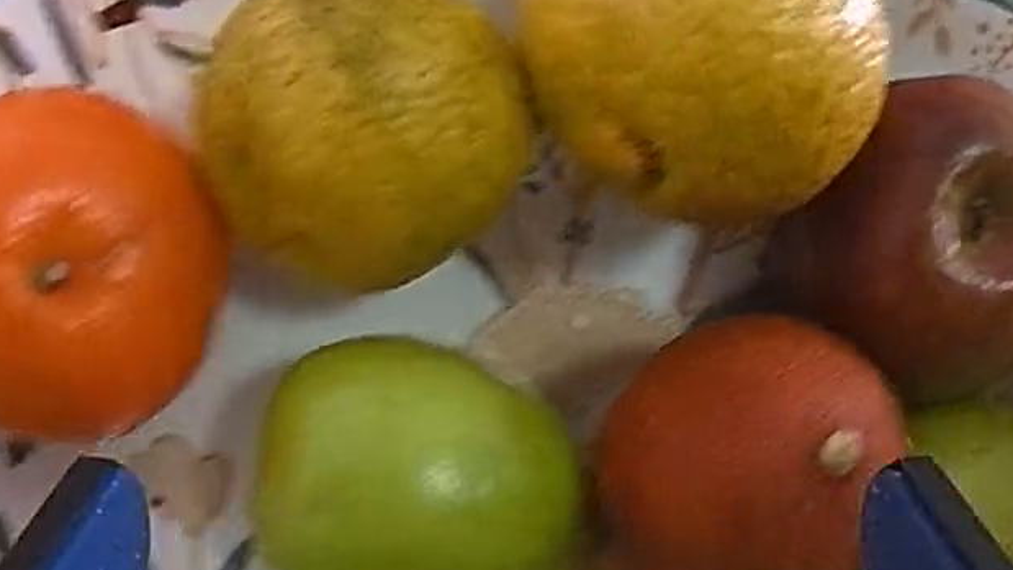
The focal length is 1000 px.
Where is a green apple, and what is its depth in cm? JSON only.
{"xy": [411, 482], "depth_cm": 14.6}
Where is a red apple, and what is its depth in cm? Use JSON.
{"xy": [948, 253], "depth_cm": 15.5}
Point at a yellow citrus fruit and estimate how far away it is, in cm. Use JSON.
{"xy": [702, 31], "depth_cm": 13.6}
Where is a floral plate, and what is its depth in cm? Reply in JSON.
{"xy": [112, 2], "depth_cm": 18.3}
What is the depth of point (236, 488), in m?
0.188
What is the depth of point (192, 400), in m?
0.190
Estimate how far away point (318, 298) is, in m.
0.194
